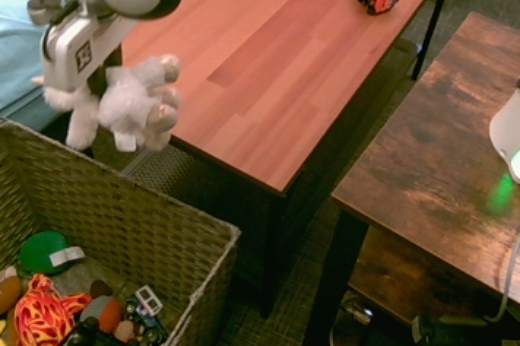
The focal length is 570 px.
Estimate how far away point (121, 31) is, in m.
0.747
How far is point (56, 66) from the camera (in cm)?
64.9
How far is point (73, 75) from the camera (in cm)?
66.7
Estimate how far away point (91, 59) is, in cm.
69.4
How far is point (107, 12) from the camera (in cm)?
66.9
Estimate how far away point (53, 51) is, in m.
0.640
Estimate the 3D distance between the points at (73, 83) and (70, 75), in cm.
1.5
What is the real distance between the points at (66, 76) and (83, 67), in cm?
3.2
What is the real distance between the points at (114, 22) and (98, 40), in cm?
3.8
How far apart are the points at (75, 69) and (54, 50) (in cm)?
3.6
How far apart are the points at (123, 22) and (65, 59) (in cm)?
12.2
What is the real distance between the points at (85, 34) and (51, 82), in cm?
6.8
